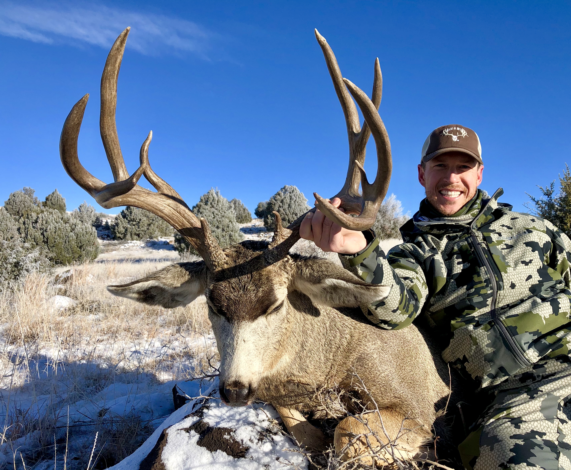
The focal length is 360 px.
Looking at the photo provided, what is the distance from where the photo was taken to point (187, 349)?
584 cm

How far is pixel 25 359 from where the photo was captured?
5.16 m

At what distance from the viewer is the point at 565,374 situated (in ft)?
7.95

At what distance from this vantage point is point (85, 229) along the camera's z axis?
17328 mm

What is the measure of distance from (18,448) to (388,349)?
353 centimetres

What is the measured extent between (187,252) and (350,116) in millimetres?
13500

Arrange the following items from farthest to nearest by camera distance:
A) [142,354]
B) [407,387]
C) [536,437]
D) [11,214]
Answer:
[11,214], [142,354], [407,387], [536,437]

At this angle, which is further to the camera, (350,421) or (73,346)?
(73,346)

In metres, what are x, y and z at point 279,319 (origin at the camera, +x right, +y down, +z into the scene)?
(-0.05, 0.61, 2.61)

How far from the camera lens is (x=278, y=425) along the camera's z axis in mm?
2637

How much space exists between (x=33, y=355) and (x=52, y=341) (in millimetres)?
471

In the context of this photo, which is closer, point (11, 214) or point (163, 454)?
point (163, 454)

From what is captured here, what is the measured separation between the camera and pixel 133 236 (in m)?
28.6

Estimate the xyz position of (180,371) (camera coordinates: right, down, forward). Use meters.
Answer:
(-1.53, 1.98, 5.25)

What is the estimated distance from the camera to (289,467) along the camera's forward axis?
230 centimetres

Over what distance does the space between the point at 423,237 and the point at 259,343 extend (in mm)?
1836

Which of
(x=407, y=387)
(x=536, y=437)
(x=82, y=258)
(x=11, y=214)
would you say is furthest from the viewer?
(x=11, y=214)

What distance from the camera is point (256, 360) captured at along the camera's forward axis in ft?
7.82

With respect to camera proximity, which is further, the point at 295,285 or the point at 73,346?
the point at 73,346

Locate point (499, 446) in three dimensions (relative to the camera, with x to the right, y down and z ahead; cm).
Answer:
(126, 125, 213)

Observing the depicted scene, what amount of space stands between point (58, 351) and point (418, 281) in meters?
5.43

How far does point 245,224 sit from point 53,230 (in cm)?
1892

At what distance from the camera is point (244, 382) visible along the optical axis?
224 cm
